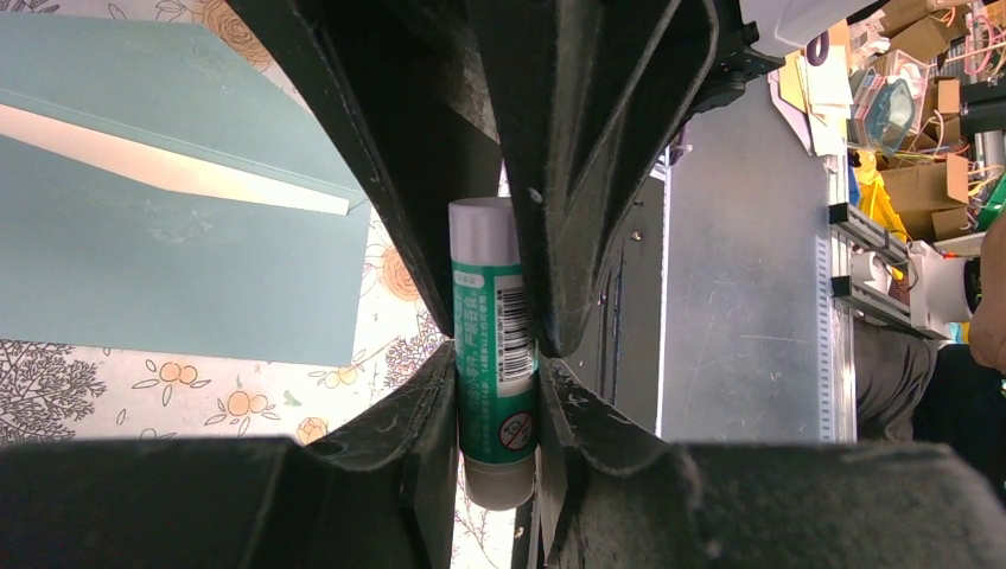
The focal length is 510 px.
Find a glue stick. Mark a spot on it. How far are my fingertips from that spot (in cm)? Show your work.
Where the fingertips would meet: at (497, 354), depth ~ 14.9 cm
Glue stick: at (494, 344), depth ~ 11.0 cm
Forward = object depth - fingertip depth = 11.0 - 14.9 = -3.9 cm
Right of the fingertips ~ 0.0 cm
Down from the fingertips ~ -0.7 cm
Distance = sqrt(forward**2 + right**2 + down**2) = sqrt((-3.9)**2 + 0.0**2 + (-0.7)**2) = 4.0 cm
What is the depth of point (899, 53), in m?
2.596
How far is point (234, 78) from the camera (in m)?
0.286
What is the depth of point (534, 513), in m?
0.379
